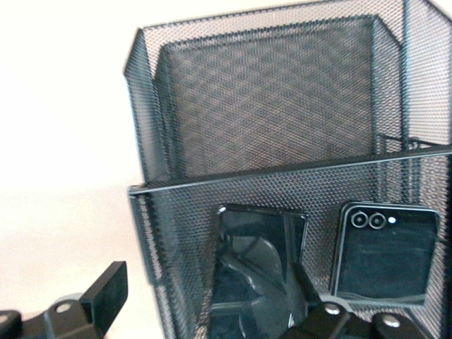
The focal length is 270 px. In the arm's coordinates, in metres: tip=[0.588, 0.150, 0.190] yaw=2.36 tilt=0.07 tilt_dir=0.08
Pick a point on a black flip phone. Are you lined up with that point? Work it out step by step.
Black flip phone: at (386, 240)
Spot straight below the gripper: (216, 231)
Offset right in the image ≈ 0.132 m
Offset up in the image ≈ -0.003 m
Image right, in the arm's axes = (cos(yaw), sin(yaw)) = (cos(2.36), sin(2.36)) = (-0.710, 0.704)
Image up, in the arm's axes = (-sin(yaw), cos(yaw)) = (-0.704, -0.710)
Move = offset right × image right + offset up × image up = 0.132 × (-0.710, 0.704) + (-0.003) × (-0.704, -0.710) = (-0.092, 0.095) m
Target = tip + move = (0.588, 0.150) + (-0.092, 0.095) = (0.496, 0.245) m
Distance to move = √((-0.092)² + 0.095²) = 0.132 m
Lined up (within 0.02 m)? 0.132 ≥ 0.02, so no
